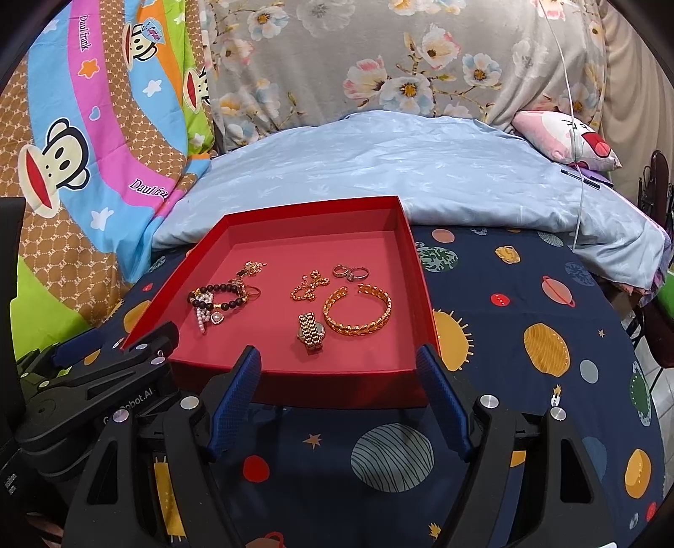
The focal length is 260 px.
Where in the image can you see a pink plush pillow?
(565, 137)

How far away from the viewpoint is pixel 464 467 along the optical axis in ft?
0.379

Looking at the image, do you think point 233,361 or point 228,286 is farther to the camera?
point 228,286

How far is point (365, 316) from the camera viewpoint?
22.5 cm

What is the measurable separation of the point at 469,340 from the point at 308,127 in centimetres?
105.4

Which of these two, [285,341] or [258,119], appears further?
[258,119]

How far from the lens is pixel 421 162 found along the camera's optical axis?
48.6 centimetres

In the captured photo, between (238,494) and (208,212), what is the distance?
16.01 inches

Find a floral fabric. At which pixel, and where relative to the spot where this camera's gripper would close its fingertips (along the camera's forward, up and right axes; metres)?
(380, 62), offset (0.587, 0.874, 0.157)

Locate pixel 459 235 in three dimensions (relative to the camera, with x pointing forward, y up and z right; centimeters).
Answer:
(31.3, 6.3, 15.8)

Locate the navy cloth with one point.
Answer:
[526,338]

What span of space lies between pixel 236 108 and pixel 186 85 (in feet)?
0.955

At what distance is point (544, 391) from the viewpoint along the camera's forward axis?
13.8cm

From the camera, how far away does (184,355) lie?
21.1 cm

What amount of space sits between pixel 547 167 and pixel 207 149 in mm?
1119

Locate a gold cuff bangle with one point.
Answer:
(358, 310)

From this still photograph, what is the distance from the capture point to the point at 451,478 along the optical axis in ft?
0.366

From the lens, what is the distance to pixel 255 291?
272 millimetres

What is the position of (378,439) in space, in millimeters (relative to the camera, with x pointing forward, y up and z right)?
(139, -96, 24)

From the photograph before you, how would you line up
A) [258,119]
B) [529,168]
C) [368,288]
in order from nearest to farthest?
[368,288] < [529,168] < [258,119]

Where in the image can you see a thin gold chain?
[308,286]

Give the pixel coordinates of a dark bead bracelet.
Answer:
(218, 295)

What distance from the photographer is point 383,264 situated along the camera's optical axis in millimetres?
280
